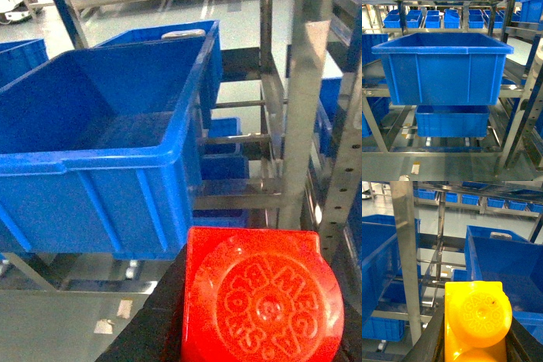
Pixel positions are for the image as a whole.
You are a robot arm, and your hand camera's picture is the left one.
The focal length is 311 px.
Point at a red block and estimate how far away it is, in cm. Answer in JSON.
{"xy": [262, 299], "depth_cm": 6.6}
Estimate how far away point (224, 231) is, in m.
0.07
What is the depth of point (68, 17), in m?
1.03
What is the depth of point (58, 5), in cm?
99.6
